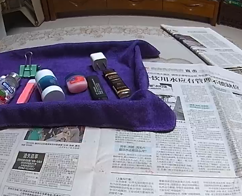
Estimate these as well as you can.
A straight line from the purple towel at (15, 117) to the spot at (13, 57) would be 9in long.
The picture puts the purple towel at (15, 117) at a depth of 11in.
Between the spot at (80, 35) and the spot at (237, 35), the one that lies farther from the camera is the spot at (237, 35).
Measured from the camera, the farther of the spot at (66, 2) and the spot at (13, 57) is the spot at (66, 2).
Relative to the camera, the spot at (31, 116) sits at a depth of 11in.
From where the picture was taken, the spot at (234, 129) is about 12in away.
